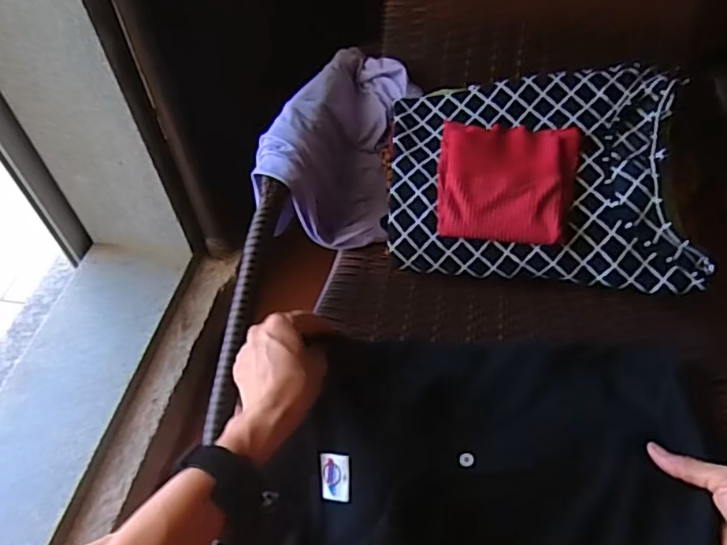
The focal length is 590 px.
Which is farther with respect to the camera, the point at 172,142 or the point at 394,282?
the point at 172,142

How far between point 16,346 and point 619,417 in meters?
0.985

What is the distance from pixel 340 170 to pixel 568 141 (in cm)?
29.6

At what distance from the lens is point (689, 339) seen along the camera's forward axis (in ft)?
1.941

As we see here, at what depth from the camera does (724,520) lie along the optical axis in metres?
0.435

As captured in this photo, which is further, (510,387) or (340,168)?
(340,168)

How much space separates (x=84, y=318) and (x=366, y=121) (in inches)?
23.26

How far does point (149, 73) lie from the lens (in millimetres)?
850

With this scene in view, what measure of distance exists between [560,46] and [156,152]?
63.7 cm

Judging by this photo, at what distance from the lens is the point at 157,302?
3.336ft

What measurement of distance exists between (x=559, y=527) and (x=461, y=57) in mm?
659

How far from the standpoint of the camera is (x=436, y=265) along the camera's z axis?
0.675 metres

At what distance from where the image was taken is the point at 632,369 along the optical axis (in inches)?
21.11

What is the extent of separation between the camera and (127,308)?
1013 mm

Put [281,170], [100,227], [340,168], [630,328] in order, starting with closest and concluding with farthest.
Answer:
[630,328]
[281,170]
[340,168]
[100,227]

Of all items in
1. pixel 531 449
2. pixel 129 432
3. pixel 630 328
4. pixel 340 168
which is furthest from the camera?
pixel 129 432

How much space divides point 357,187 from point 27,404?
604mm

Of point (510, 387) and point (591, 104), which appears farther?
point (591, 104)

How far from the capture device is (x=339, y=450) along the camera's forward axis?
1.724 feet

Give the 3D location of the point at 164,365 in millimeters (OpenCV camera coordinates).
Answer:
(-323, 150, 961)

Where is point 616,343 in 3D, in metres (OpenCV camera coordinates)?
(0.252, 0.071, 0.590)

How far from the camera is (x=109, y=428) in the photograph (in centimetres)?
88.9

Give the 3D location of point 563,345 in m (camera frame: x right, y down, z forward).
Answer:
(0.203, 0.074, 0.599)
